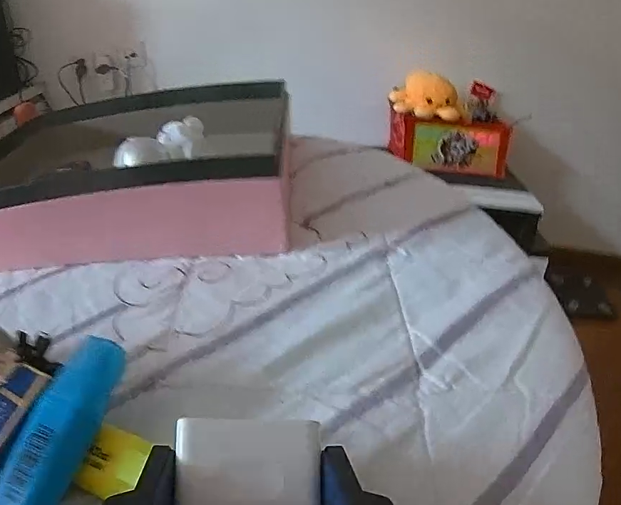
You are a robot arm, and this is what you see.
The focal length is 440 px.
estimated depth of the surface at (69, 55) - 1.142 metres
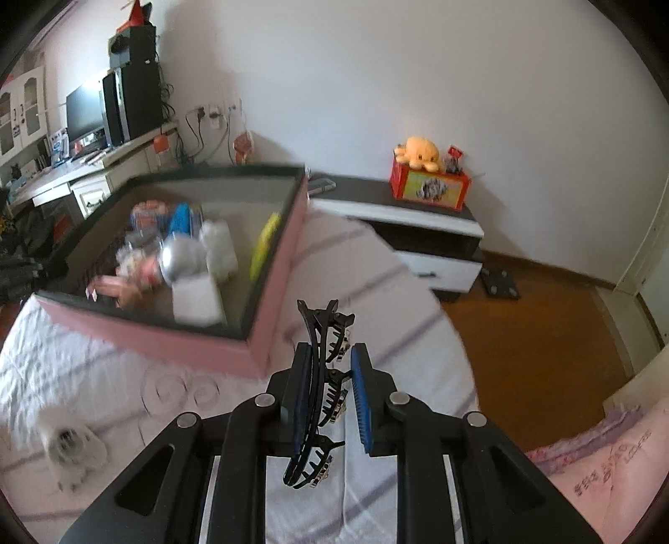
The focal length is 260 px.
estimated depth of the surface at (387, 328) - 0.192 metres
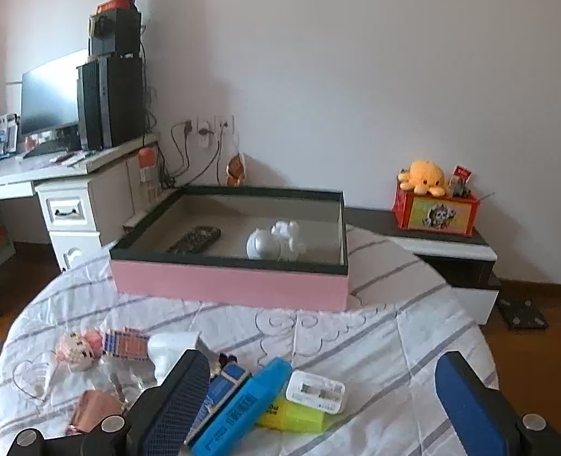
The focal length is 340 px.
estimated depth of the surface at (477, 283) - 1.124 metres
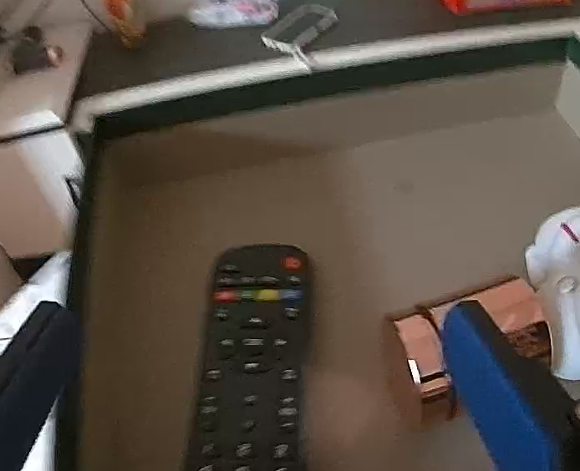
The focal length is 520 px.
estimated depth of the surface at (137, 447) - 0.178 metres
